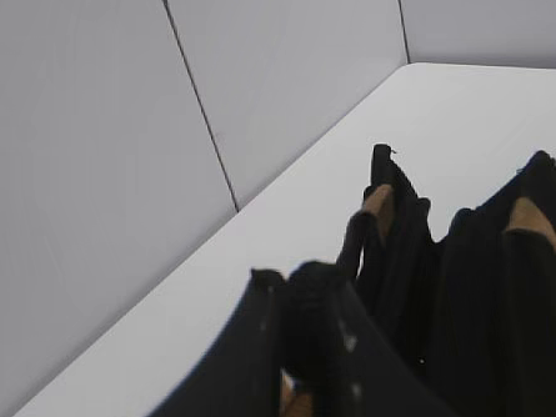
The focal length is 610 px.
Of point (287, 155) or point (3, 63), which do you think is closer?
point (3, 63)

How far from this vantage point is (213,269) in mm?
664

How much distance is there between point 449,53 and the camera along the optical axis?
89.9cm

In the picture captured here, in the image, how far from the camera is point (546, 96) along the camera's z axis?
0.733 m

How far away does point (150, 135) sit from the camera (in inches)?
25.02

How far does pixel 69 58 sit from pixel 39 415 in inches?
12.33

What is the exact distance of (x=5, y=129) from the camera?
0.520 meters

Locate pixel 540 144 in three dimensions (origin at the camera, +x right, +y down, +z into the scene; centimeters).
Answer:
(28.5, -7.0, 66.1)

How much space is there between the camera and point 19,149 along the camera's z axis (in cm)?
53.3

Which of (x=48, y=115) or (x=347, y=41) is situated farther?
(x=347, y=41)

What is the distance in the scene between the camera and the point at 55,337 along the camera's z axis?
59.8cm

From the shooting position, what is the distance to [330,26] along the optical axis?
2.706 ft

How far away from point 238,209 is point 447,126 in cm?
27.9

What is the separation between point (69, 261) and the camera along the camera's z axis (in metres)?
0.593

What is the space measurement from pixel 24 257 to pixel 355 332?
0.520m

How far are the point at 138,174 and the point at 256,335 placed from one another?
559mm

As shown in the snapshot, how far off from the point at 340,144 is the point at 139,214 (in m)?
0.291

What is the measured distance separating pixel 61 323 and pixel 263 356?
558 mm

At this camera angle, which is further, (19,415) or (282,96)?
(282,96)

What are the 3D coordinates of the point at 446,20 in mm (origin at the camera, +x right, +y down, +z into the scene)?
(246, -274, 874)

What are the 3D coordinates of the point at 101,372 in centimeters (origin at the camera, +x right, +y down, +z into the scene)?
(-16.1, 14.9, 58.2)
